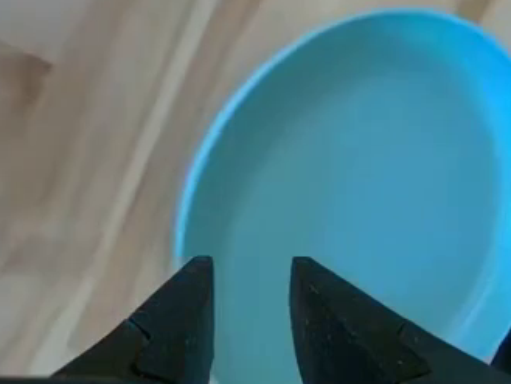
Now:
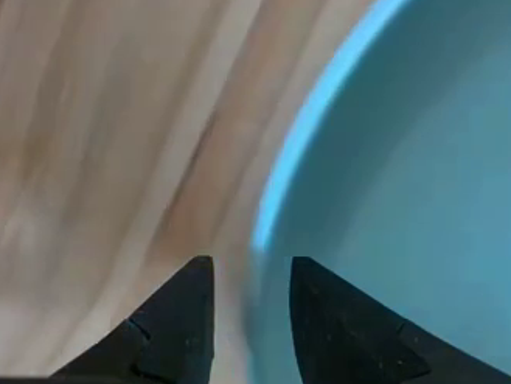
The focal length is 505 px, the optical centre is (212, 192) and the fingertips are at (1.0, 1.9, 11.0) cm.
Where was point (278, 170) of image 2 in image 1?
[189, 180]
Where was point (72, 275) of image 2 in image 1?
[69, 256]
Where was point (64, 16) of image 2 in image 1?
[70, 106]
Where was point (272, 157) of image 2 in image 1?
[184, 176]
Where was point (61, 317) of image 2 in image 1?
[61, 285]
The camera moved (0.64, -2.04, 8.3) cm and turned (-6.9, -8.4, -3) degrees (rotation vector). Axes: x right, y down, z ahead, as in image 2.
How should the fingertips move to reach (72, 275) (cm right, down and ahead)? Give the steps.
In image 1: (69, 256)
Lens distortion: small
Corrected for the turn = (69, 256) rotated by (6.9, 8.4, 3) degrees = (146, 188)
Shift in y = 188 − 275 = -87 px
Pixels from centre = 188 − 192 = -4 px
Depth = (focal length × move down − pixels from centre × move ahead) / shift = (505 × (-2.04) − (-4) × 8.3) / (-87) = (-1030.2 − (-33.2)) / (-87) = -997 / (-87) = 11.5 cm
Right of the camera = (x − centre x) × depth / focal length = (72 − 212) × 11.5 / 505 = -3.2 cm
Down from the camera = (y − centre y) × depth / focal length = (275 − 192) × 11.5 / 505 = 1.9 cm
Offset = (right, down, depth) − fingertips = (-3.2, 1.9, 11.5) − (1.0, 1.9, 11.0) = (-4.2, 0.0, 0.5) cm
Is that point where the fingertips would close? maybe
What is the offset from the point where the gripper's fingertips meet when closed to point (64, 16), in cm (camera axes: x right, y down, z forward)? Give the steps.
In image 1: (70, 106)
Lens distortion: small
Corrected for the turn = (70, 106) rotated by (6.9, 8.4, 3) degrees = (151, 40)
Shift in x = 151 − 64 = 87 px
Pixels from centre = 151 − 212 = -61 px
Depth = (focal length × move right − pixels from centre × move ahead) / shift = (505 × 0.64 − (-61) × 8.3) / 87 = (323.2 − (-506.3)) / 87 = 829.5 / 87 = 9.5 cm
Right of the camera = (x − centre x) × depth / focal length = (64 − 212) × 9.5 / 505 = -2.8 cm
Down from the camera = (y − centre y) × depth / focal length = (16 − 192) × 9.5 / 505 = -3.3 cm
Offset = (right, down, depth) − fingertips = (-2.8, -3.3, 9.5) − (1.0, 1.9, 11.0) = (-3.8, -5.2, -1.5) cm
Is that point where the fingertips would close? no
